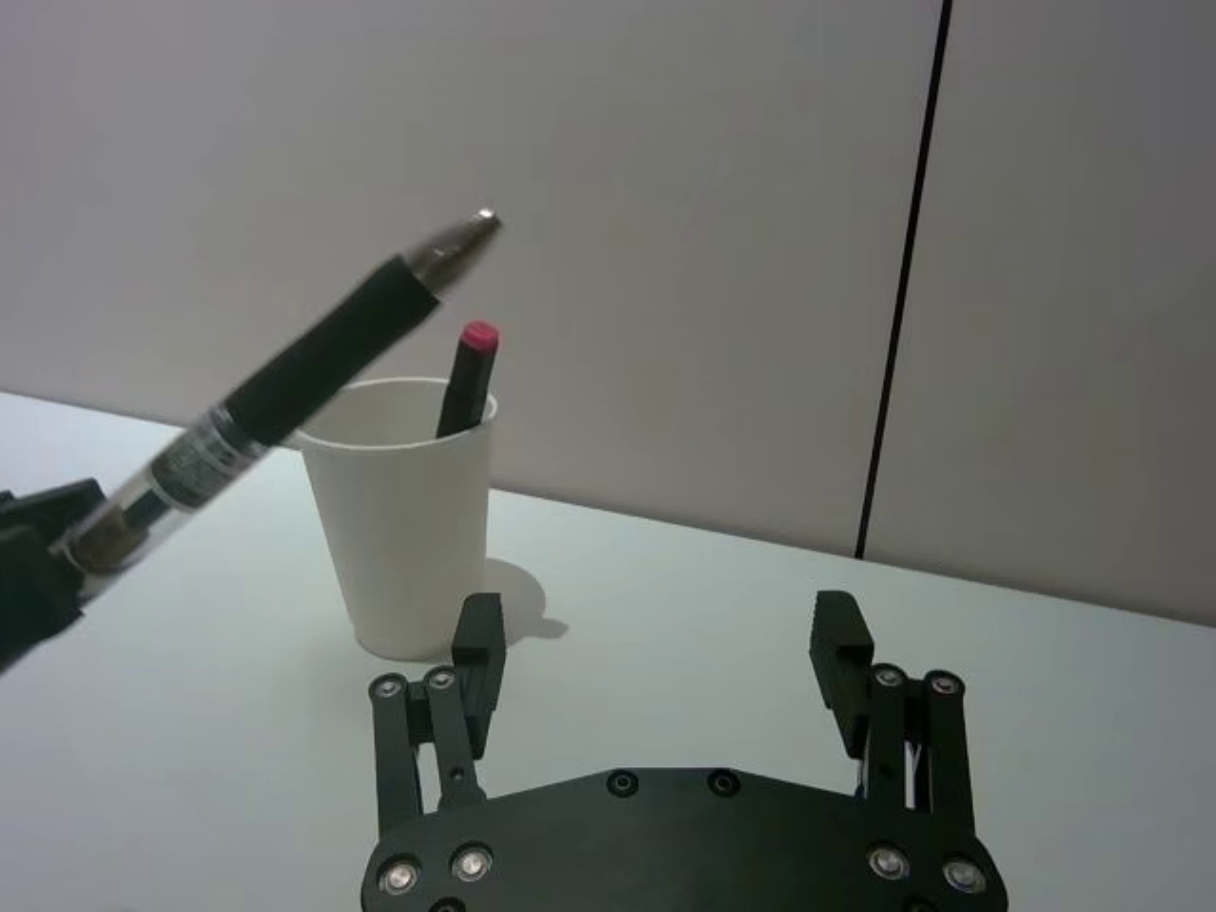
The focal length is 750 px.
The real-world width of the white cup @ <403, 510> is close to 7 centimeters.
